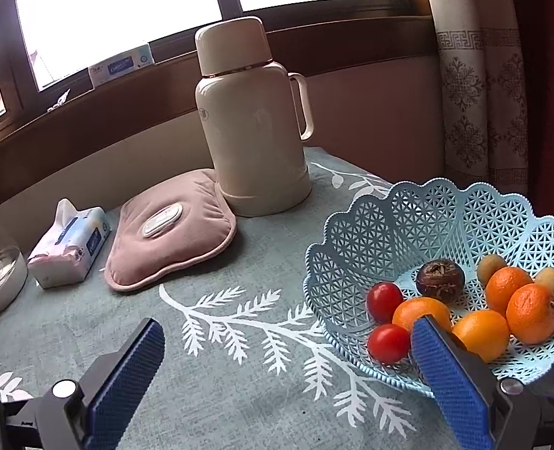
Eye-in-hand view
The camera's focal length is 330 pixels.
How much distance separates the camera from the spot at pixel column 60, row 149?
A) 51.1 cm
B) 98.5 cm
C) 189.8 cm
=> A
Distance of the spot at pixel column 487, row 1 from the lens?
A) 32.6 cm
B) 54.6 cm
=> B
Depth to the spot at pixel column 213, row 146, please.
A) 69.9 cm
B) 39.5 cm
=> B
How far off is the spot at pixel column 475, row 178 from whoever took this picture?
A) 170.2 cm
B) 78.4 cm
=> B
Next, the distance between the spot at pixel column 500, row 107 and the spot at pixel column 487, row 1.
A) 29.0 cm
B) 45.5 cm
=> A
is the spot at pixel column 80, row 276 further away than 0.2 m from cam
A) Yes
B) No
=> A
